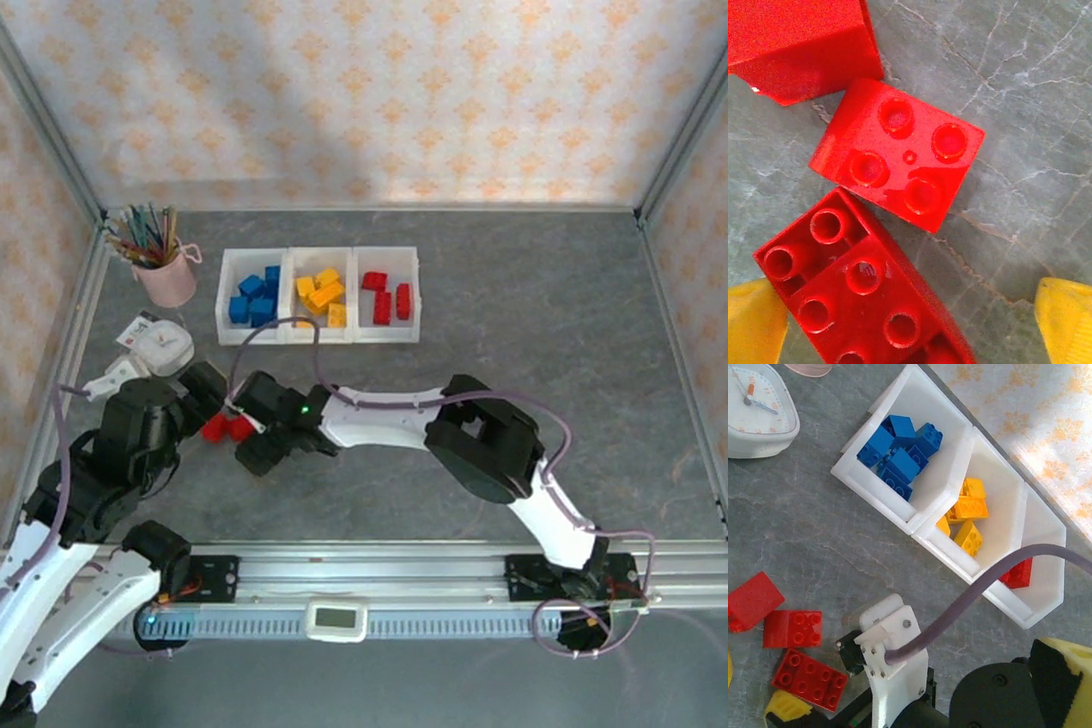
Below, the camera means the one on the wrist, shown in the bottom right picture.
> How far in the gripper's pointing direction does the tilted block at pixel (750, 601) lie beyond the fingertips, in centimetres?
12.7 cm.
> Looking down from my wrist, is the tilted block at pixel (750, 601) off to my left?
Yes.
